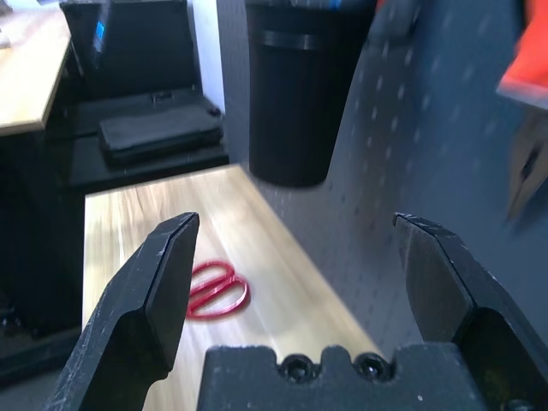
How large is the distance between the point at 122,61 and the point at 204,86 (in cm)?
33.1

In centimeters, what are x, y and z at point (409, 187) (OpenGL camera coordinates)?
(10.7, 1.3, -26.0)

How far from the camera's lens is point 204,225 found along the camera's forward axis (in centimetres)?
53.5

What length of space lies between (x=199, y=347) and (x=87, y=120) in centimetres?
111.1

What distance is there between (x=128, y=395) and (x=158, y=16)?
153.5 centimetres

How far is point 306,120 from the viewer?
220 mm

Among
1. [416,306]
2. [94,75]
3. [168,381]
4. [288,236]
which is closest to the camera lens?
[416,306]

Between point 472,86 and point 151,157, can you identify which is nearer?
point 472,86

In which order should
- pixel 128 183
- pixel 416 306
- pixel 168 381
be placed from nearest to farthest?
pixel 416 306, pixel 168 381, pixel 128 183

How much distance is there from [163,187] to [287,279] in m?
0.316

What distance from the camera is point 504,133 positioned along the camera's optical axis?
0.602 feet

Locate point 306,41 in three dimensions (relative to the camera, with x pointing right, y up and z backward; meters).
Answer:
(0.021, 0.093, -0.193)

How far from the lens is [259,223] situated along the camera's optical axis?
0.540 metres

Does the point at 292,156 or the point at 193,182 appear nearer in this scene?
the point at 292,156

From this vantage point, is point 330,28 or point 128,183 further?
point 128,183

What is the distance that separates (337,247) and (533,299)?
21.3cm

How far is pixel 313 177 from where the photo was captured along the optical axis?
0.814ft

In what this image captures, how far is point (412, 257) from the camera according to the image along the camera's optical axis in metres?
0.107

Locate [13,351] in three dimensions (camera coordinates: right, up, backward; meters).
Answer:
(-0.751, -0.427, -0.976)

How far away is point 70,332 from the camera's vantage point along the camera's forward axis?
1024 millimetres

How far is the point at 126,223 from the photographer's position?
0.537 m

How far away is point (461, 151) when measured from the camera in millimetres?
211
